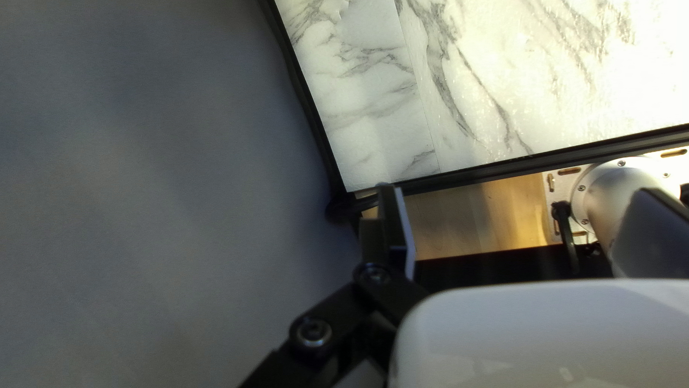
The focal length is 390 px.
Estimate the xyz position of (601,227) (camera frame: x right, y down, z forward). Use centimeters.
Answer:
(30.1, 2.8, 45.6)

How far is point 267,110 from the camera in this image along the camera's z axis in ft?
1.73

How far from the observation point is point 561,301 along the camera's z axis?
74 millimetres

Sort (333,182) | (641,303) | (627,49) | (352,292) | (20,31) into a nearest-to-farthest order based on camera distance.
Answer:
(641,303) → (352,292) → (20,31) → (627,49) → (333,182)

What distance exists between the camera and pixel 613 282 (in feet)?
0.26

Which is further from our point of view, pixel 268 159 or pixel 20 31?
pixel 268 159

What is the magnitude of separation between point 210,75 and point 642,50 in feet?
1.63

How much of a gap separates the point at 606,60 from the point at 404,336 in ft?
1.74

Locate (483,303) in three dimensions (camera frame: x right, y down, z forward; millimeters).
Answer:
(26, 19, 74)

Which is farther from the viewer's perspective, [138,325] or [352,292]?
[138,325]

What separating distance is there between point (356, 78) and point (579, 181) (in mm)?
345

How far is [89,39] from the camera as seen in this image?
0.31m

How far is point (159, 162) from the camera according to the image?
0.35 meters

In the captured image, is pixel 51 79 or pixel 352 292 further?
pixel 51 79

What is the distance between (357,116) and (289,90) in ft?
0.36

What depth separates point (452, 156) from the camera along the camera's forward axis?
22.51 inches

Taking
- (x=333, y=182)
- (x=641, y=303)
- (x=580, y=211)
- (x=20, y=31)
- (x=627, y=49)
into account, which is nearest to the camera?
(x=641, y=303)

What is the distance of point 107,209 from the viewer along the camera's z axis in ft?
0.98

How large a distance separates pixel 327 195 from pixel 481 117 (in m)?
0.27

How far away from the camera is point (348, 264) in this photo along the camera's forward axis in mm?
682

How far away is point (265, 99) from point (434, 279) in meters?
0.41

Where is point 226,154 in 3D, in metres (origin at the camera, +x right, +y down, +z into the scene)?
(-0.135, -0.055, 0.437)

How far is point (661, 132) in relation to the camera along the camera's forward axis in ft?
1.58
